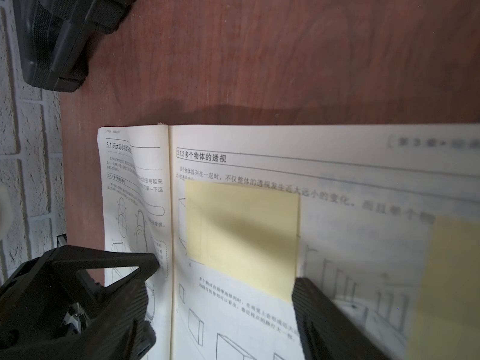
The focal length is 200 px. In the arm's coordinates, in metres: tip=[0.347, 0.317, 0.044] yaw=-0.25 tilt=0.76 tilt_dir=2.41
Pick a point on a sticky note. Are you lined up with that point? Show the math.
Sticky note: pixel (241, 220)
Spot straight below the gripper: (255, 265)
Offset right in the picture ~ -0.009 m
Offset up in the picture ~ 0.023 m
Picture right, in the arm's axes = (cos(yaw), sin(yaw)) = (cos(-0.25), sin(-0.25)) = (0.969, -0.247)
Picture up, in the arm's axes = (-sin(yaw), cos(yaw)) = (0.247, 0.969)
Move = offset right * picture right + offset up * picture up = -0.009 * (0.969, -0.247) + 0.023 * (0.247, 0.969) = (-0.003, 0.025) m
Target = tip + move = (0.347, 0.317) + (-0.003, 0.025) = (0.344, 0.342) m
Length of the move = sqrt((-0.003)**2 + 0.025**2) = 0.025 m
Lined up (within 0.02 m)? 0.025 >= 0.02, so no
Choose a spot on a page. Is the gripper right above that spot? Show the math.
Page: pixel (376, 180)
Spot straight below the gripper: (255, 265)
Offset right in the picture ~ 0.052 m
Offset up in the picture ~ 0.051 m
Picture right, in the arm's axes = (cos(yaw), sin(yaw)) = (cos(-0.25), sin(-0.25)) = (0.969, -0.247)
Picture up, in the arm's axes = (-sin(yaw), cos(yaw)) = (0.247, 0.969)
Move = offset right * picture right + offset up * picture up = 0.052 * (0.969, -0.247) + 0.051 * (0.247, 0.969) = (0.063, 0.037) m
Target = tip + move = (0.347, 0.317) + (0.063, 0.037) = (0.410, 0.354) m
Length of the move = sqrt(0.063**2 + 0.037**2) = 0.073 m
Lined up (within 0.02 m)? 0.073 >= 0.02, so no
